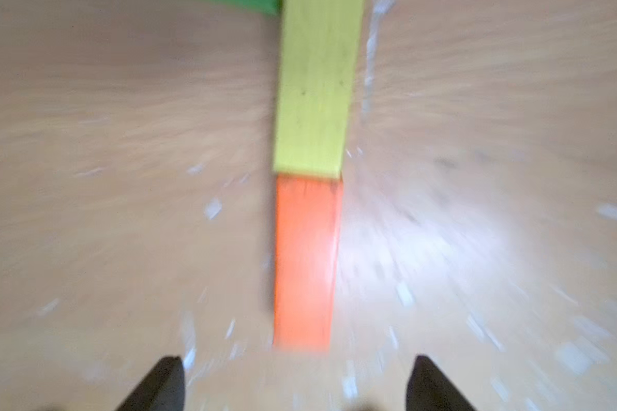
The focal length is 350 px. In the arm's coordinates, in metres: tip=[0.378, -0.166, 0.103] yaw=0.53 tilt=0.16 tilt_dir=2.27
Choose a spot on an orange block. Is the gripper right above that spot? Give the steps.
Orange block: pixel (309, 198)
Spot straight below the gripper: (291, 237)
Gap right in the image ≈ 0.009 m
Gap up in the image ≈ 0.019 m
Image right, in the arm's axes = (cos(yaw), sin(yaw)) = (cos(0.53), sin(0.53)) = (0.863, 0.506)
Image up, in the arm's axes = (-sin(yaw), cos(yaw)) = (-0.506, 0.863)
Move = gap right × image right + gap up × image up = 0.009 × (0.863, 0.506) + 0.019 × (-0.506, 0.863) = (-0.002, 0.021) m
Target = tip + move = (0.378, -0.166) + (-0.002, 0.021) = (0.376, -0.145) m
Length of the move = √((-0.002)² + 0.021²) = 0.021 m
Lined up (within 0.02 m)? 0.021 ≥ 0.02, so no
